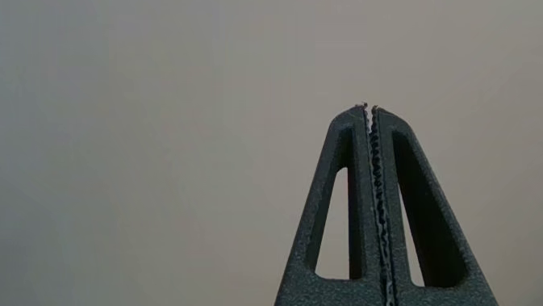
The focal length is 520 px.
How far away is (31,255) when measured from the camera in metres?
0.752

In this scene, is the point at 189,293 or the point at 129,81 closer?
the point at 129,81

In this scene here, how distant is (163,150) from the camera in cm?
62.9

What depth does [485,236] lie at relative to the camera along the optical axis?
2.269 ft

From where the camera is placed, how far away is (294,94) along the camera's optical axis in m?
0.572

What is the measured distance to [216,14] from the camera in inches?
20.65

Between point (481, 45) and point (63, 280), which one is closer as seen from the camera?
point (481, 45)

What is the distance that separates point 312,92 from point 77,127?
274 mm

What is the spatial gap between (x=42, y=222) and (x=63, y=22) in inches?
11.62

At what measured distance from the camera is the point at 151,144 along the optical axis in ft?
2.046

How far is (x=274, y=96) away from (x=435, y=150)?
202 mm

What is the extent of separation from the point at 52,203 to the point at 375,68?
442mm

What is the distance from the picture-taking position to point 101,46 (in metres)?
0.553

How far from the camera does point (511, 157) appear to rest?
609mm

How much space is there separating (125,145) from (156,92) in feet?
0.282

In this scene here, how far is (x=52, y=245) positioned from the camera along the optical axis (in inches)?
29.06

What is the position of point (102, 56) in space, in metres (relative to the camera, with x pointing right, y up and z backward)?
(-0.176, 0.100, -0.561)

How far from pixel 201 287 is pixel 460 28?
0.509 m

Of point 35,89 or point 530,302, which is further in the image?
point 530,302

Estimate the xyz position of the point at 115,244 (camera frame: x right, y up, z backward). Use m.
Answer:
(-0.210, -0.124, -0.729)

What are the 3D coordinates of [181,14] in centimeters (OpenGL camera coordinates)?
(-8.9, 13.8, -52.6)
